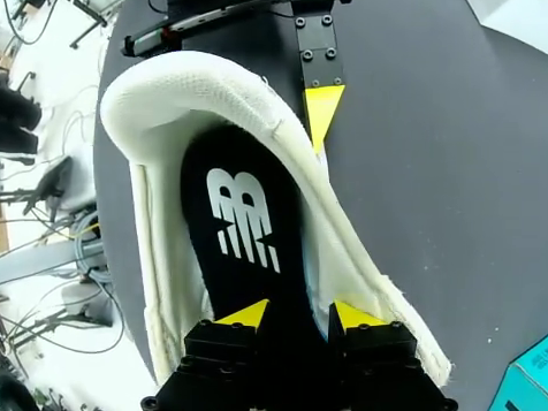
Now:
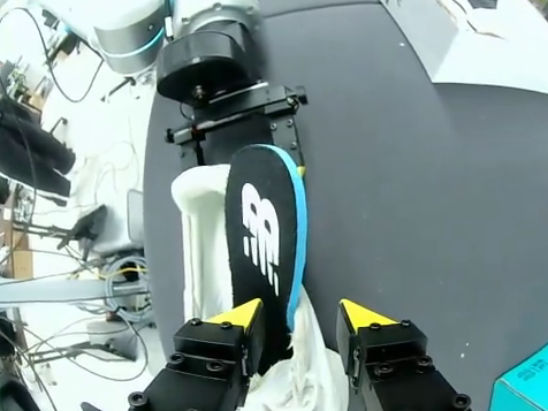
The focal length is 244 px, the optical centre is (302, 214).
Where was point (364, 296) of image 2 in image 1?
[403, 275]
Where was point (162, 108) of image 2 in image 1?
[127, 25]
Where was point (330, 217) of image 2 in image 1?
[367, 165]
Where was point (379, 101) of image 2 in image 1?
[425, 28]
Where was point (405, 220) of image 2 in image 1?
[457, 179]
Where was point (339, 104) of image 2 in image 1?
[375, 19]
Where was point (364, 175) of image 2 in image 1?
[411, 113]
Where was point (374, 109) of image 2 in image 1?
[420, 35]
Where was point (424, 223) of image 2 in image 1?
[476, 186]
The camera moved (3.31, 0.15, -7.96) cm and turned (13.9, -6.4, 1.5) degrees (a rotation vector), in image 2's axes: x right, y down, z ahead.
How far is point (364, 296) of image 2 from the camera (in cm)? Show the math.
Same point in image 1: (403, 275)
Lens distortion: too large to triangulate
Estimated depth ~ 21.9 cm
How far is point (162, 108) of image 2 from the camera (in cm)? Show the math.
Same point in image 1: (127, 25)
Lens distortion: too large to triangulate
Estimated depth ~ 29.2 cm
